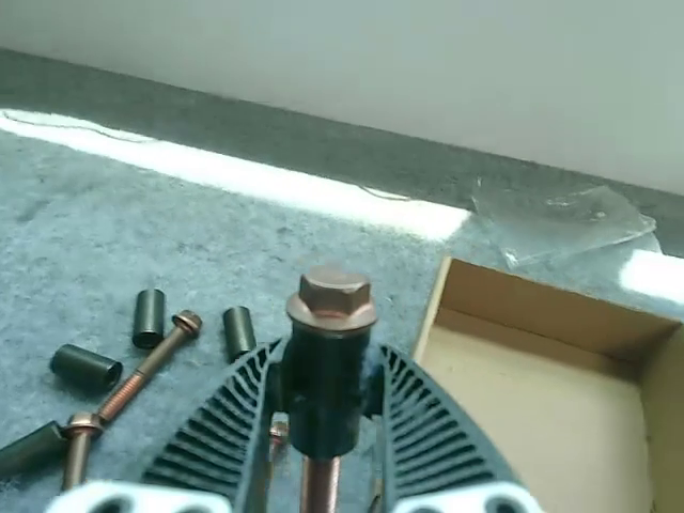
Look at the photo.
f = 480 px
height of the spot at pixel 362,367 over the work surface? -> 6.5 inches
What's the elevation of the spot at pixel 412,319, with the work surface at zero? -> 0.0 inches
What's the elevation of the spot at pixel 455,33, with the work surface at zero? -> 4.1 inches
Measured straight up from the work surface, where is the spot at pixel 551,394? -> 0.0 inches
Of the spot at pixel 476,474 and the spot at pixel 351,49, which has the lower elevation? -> the spot at pixel 351,49
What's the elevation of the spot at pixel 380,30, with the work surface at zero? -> 3.7 inches
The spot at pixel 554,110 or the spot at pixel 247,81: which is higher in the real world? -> the spot at pixel 554,110
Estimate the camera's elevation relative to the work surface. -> 10.3 inches
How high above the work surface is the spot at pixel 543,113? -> 2.0 inches
